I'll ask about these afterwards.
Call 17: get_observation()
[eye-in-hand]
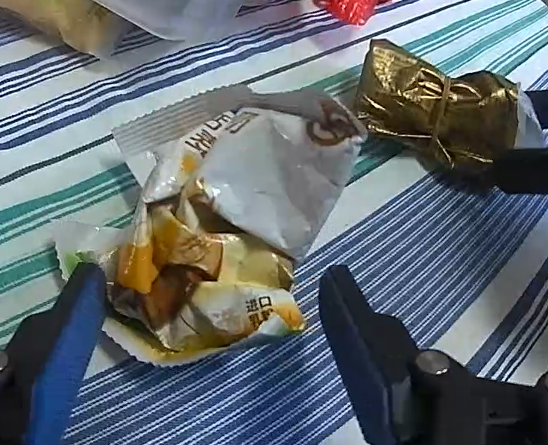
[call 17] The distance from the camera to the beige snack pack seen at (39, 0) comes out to 160 millimeters.
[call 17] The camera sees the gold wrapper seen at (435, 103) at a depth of 164 millimeters.
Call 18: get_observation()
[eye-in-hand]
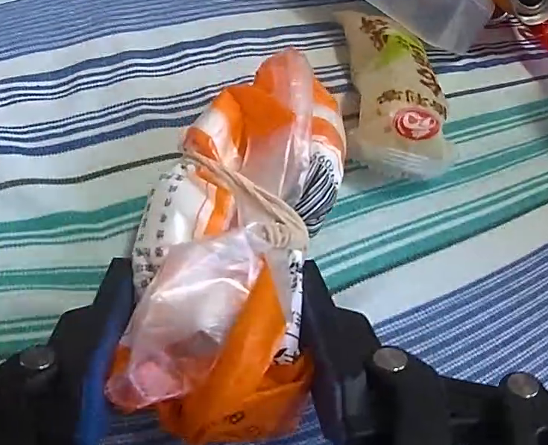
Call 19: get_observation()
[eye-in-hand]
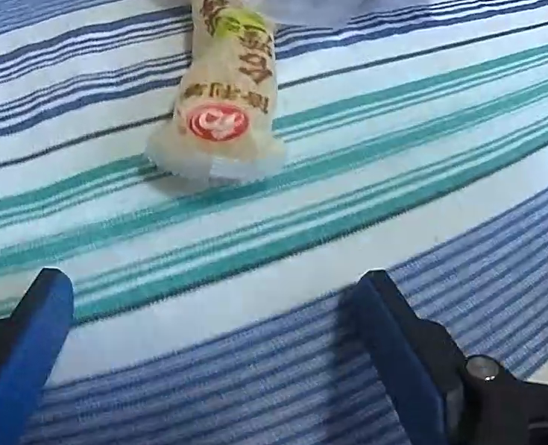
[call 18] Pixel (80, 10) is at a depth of 190 millimeters.
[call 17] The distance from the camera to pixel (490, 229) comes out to 183 millimeters.
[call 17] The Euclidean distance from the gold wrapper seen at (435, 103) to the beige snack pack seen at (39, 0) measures 171 millimeters.
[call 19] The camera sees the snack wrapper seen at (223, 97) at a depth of 123 millimeters.
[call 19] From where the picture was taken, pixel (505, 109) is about 174 millimeters away.
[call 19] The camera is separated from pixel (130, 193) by 138 millimeters.
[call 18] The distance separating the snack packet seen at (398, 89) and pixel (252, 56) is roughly 69 millimeters.
